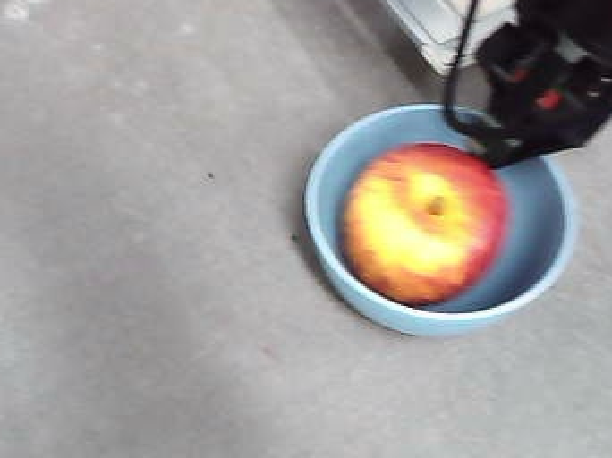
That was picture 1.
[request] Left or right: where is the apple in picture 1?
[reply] right
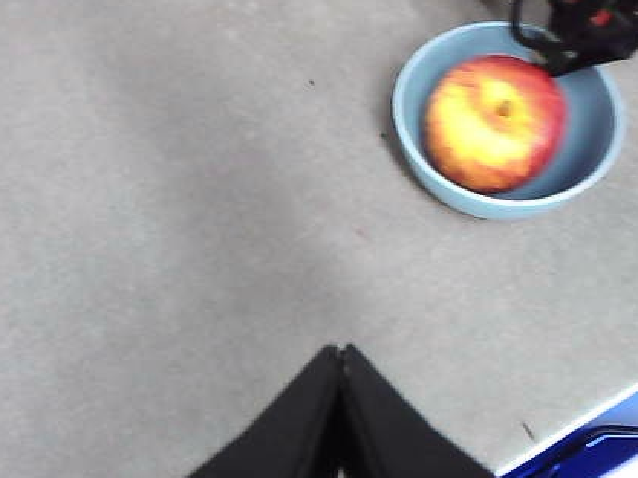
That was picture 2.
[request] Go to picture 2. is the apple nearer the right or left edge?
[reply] right
